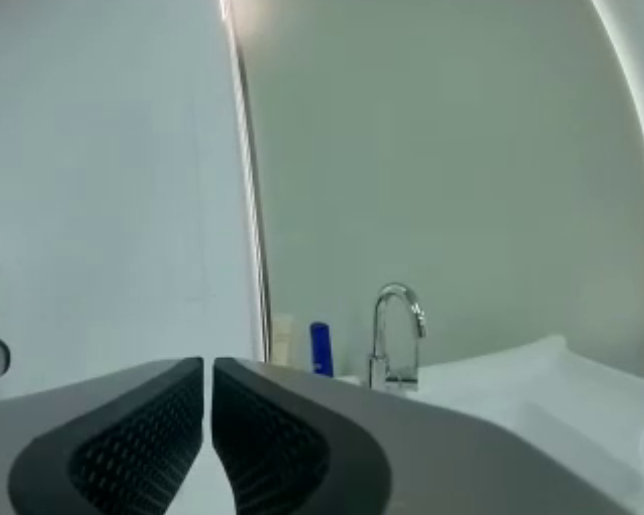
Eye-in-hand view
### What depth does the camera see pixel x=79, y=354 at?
59.2 cm

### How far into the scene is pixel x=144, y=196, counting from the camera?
58.8 cm

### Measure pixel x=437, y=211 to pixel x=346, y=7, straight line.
63.7 cm

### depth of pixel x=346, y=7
75.2 cm

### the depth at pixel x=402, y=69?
77.7 cm

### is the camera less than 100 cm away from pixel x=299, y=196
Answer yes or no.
yes

